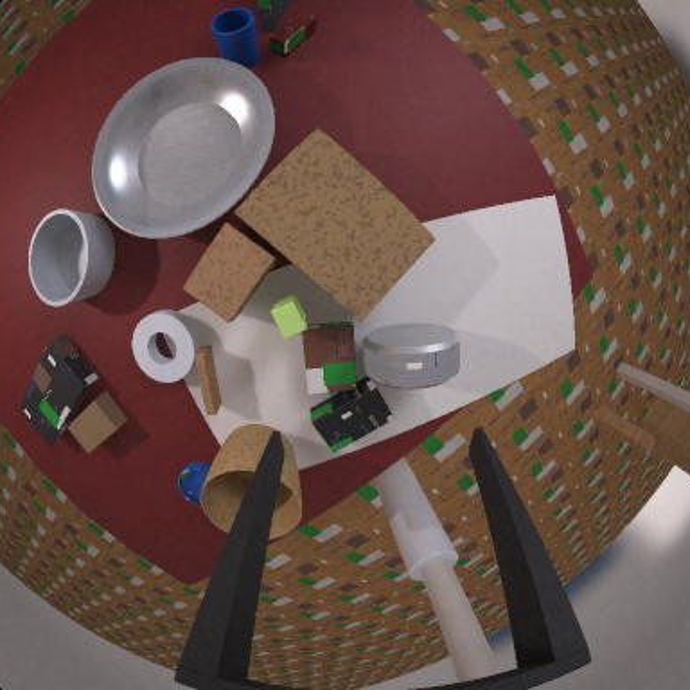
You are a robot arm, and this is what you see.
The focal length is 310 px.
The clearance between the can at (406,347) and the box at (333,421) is 1.4cm.
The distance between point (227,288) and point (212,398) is 10.7cm.
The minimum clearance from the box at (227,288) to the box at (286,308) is 2.2cm.
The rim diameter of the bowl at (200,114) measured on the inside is 16.9cm.
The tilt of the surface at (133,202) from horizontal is 36°.
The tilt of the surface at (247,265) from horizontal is 0°.
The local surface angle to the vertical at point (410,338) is 1°.
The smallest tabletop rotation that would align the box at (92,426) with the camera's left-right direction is 31°.
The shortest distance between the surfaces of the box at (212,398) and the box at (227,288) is 4.2cm.
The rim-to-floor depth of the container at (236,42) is 6.1cm.
